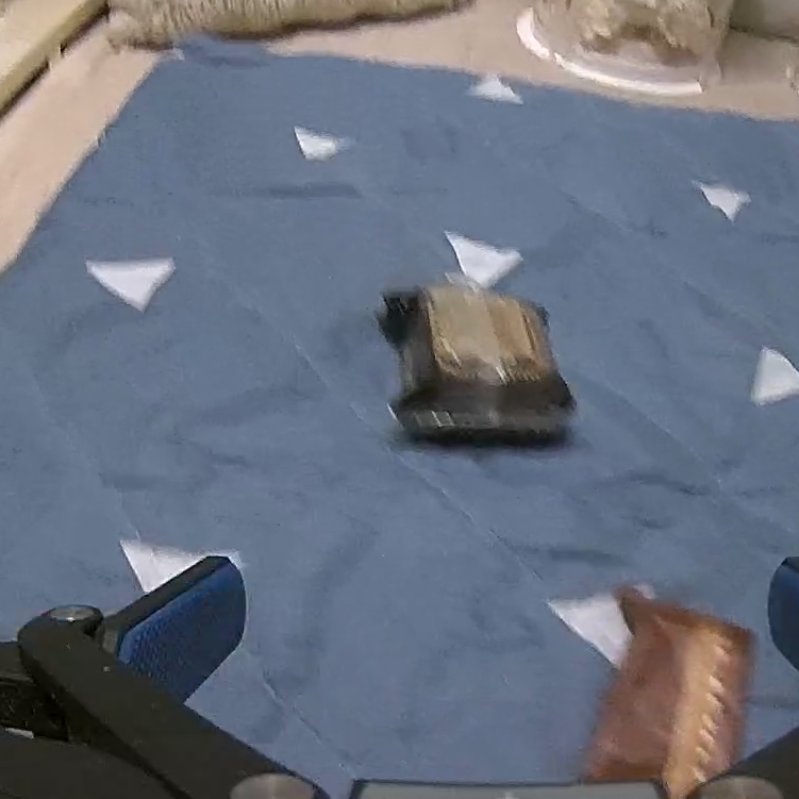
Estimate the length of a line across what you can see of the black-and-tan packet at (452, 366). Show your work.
Real size: about 6.6 cm
Edges: (398, 375), (553, 352)
Size in pixels = sqrt((553 - 398)^2 + (375 - 352)^2) = 157 px
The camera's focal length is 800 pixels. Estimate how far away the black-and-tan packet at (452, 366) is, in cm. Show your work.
Distance from the camera = focal length * real size / size in pixels = 800 * 6.6 / 157 = 33.6 cm
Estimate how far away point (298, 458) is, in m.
0.30
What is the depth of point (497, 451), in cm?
33.1
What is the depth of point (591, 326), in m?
0.40
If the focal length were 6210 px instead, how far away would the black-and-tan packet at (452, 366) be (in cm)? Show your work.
Distance from the camera = focal length * real size / size in pixels = 6210 * 6.6 / 157 = 261.1 cm
